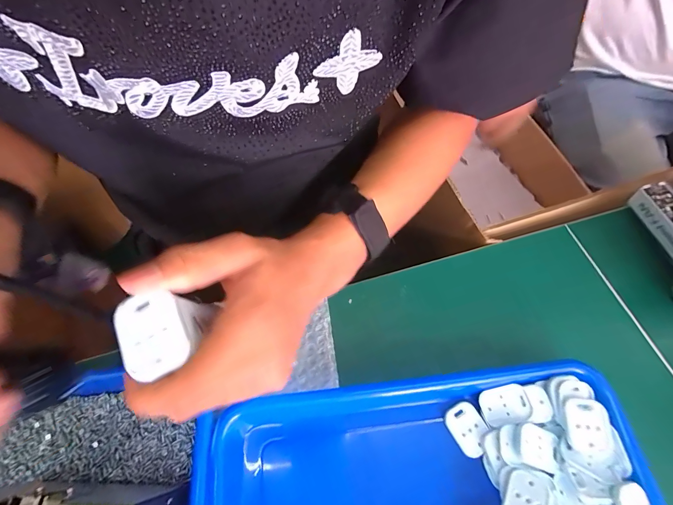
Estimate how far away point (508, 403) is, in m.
0.28
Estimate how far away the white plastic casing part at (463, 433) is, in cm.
28.8
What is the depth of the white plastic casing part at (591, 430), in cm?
26.8
